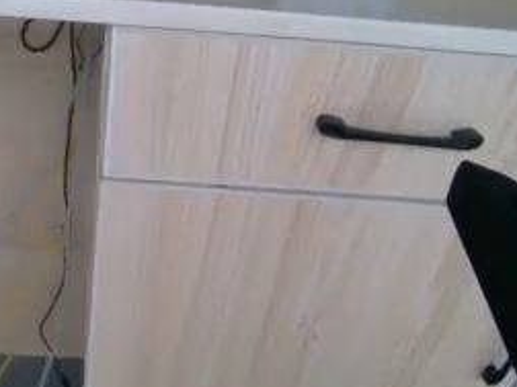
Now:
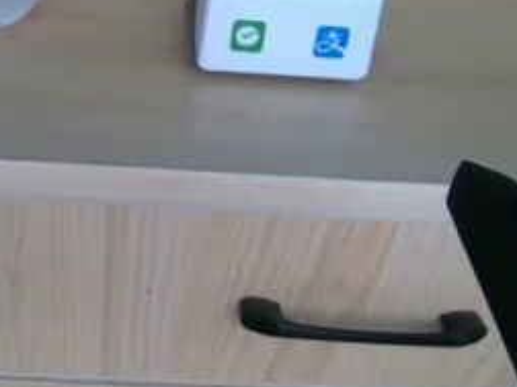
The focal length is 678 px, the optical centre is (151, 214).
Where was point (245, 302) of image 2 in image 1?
[320, 118]
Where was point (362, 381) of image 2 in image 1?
[396, 187]
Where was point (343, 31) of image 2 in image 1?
out of view
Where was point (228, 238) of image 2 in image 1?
[315, 66]
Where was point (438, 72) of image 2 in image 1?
out of view
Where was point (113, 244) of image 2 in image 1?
[239, 70]
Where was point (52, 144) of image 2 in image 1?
out of view
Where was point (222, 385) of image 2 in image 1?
[299, 190]
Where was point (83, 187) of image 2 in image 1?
[227, 24]
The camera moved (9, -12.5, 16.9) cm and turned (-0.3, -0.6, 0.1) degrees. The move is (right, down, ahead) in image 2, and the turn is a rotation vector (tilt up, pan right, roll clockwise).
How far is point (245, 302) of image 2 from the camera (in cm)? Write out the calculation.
In image 1: (320, 118)
Lens distortion: small
With the camera's turn undone = (320, 118) rotated by (0.3, 0.6, -0.1) degrees = (328, 114)
Disparity in y = 114 - 302 = -188 px
Pixels from centre = 114 - 214 = -100 px
Depth = (focal length * move down - pixels from centre * move ahead) / disparity = (678 * (-12.5) - (-100) * 16.9) / (-188) = (-8475 - (-1690)) / (-188) = -6785 / (-188) = 36.1 cm
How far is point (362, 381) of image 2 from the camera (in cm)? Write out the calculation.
In image 1: (396, 187)
Lens distortion: small
With the camera's turn undone = (396, 187) rotated by (0.3, 0.6, -0.1) degrees = (404, 183)
Disparity in y = 183 - 381 = -198 px
Pixels from centre = 183 - 214 = -31 px
Depth = (focal length * move down - pixels from centre * move ahead) / disparity = (678 * (-12.5) - (-31) * 16.9) / (-198) = (-8475 - (-523.9)) / (-198) = -7951.1 / (-198) = 40.2 cm
